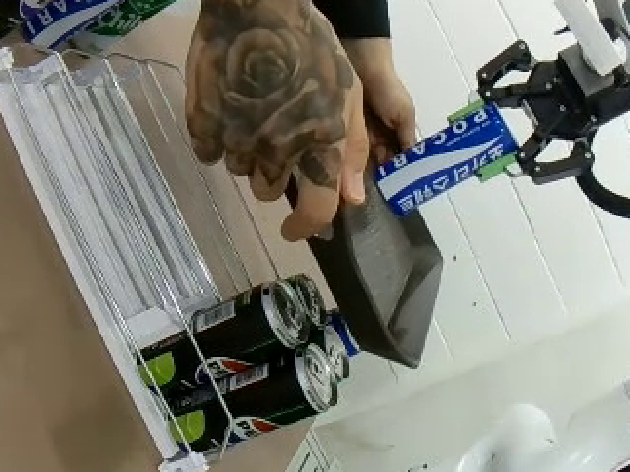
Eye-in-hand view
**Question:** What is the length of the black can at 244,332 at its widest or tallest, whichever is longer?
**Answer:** 144mm end to end.

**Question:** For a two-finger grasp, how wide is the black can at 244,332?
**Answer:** Looks like 54mm.

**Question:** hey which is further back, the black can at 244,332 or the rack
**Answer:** The rack.

